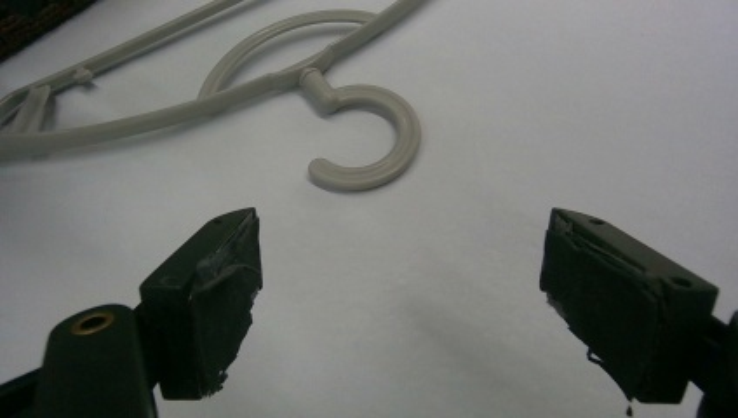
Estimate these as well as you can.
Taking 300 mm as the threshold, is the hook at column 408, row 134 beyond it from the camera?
No.
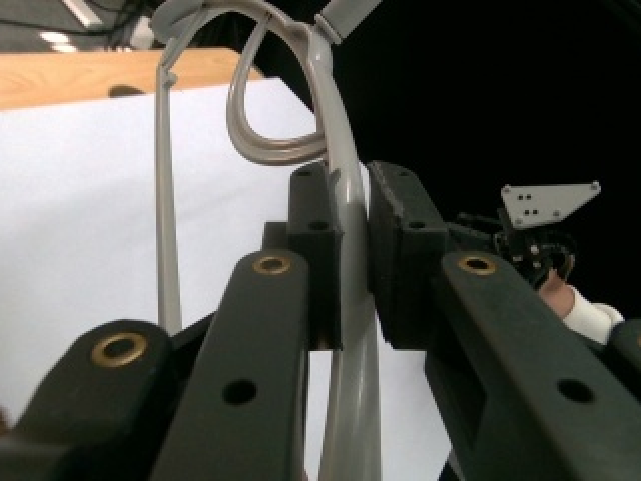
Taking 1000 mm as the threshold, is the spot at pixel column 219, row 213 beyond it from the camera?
No.
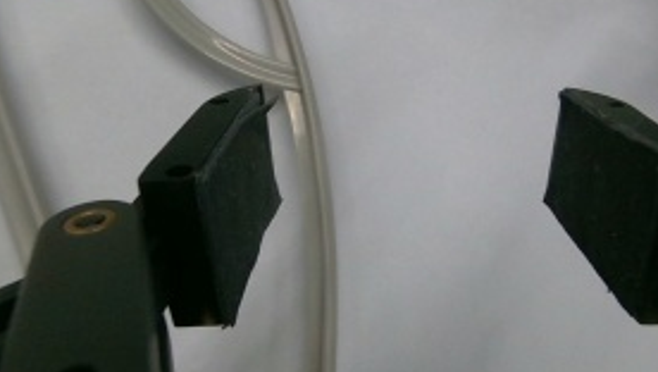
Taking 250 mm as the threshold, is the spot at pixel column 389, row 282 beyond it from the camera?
No.
